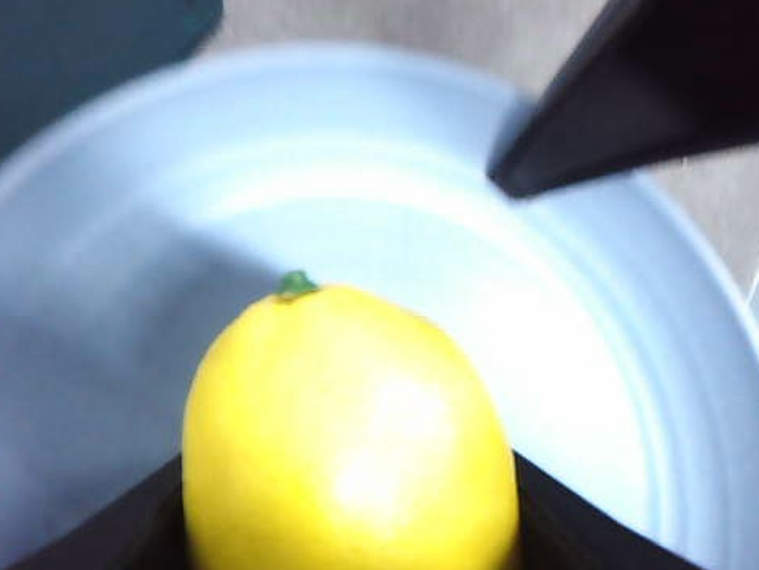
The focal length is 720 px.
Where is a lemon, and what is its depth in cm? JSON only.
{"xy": [353, 490], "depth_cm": 9.3}
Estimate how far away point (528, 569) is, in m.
0.116
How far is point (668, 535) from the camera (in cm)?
20.5
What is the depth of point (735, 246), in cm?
30.7
